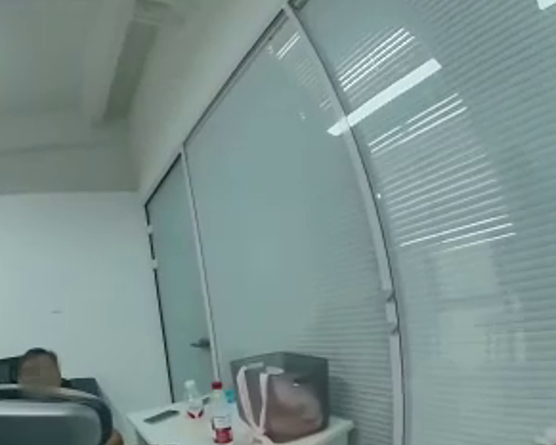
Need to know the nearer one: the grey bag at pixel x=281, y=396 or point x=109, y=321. the grey bag at pixel x=281, y=396
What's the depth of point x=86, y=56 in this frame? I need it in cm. 195.2cm
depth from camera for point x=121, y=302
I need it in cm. 212.5cm
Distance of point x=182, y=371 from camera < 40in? no
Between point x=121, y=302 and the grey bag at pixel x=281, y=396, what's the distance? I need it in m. 1.868m
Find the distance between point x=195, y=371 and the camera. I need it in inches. 70.3in
